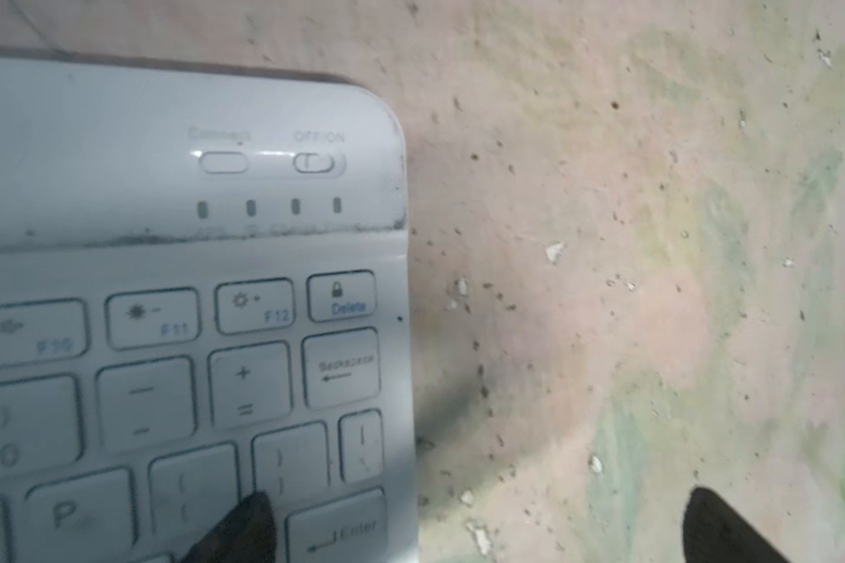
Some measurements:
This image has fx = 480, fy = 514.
[request] How far is the white keyboard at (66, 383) from where the fingertips are?
[reply] 3.0 in
